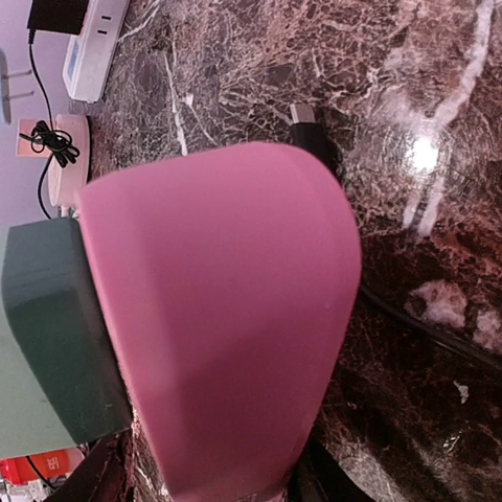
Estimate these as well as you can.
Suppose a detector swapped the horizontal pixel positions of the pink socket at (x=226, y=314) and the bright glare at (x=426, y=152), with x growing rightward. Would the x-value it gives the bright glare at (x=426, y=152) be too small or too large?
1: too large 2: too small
2
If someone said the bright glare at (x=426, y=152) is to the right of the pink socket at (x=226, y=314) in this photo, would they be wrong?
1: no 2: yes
1
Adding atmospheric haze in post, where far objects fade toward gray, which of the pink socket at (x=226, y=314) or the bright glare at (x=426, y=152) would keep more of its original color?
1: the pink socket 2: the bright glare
1
